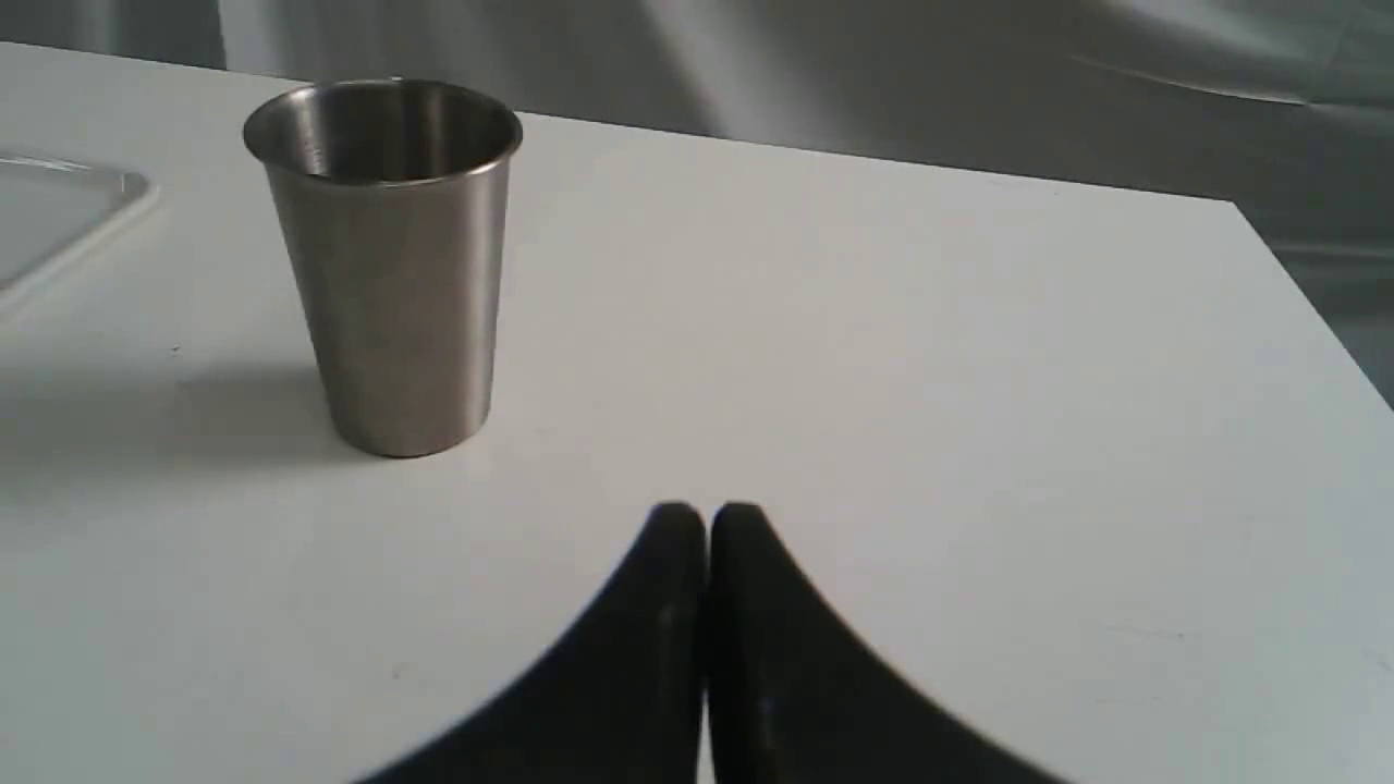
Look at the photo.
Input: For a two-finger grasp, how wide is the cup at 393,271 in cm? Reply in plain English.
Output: About 7.3 cm across.
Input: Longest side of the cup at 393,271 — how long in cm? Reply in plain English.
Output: About 13.7 cm.
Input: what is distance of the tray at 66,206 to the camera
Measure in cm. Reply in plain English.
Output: Somewhere near 49.1 cm.
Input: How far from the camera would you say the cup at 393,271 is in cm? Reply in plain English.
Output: Roughly 32.0 cm.
